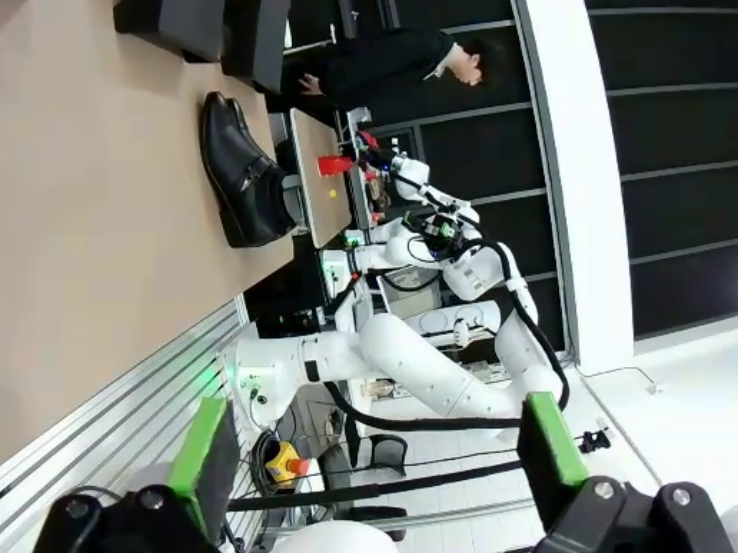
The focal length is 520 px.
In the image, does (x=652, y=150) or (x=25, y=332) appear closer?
(x=25, y=332)

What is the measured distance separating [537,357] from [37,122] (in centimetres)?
99.9

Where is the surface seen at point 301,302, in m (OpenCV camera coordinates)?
(-0.279, 0.106, 2.118)

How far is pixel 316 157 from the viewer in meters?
2.336

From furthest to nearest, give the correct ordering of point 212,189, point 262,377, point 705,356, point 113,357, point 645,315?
point 645,315
point 705,356
point 262,377
point 212,189
point 113,357

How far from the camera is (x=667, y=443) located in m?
2.877

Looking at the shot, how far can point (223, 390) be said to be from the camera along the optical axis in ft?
3.384

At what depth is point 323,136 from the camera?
2.581m

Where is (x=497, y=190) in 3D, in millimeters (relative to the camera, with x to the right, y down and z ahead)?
(1145, -766, 4508)

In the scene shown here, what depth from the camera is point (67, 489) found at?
515mm

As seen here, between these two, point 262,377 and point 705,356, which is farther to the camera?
point 705,356

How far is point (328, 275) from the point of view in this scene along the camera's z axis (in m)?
2.178

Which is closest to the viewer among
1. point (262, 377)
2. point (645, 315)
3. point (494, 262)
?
point (262, 377)

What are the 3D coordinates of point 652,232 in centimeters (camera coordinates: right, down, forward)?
(251.7, -38.2, 412.2)

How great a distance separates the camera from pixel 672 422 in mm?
3071

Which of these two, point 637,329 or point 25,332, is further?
point 637,329

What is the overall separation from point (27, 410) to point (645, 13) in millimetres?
4991

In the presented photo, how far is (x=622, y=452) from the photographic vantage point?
9.785ft

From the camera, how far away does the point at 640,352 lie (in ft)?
13.934

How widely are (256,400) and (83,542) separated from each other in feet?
3.389

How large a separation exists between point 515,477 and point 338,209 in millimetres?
2004

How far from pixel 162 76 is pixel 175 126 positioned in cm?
7.8
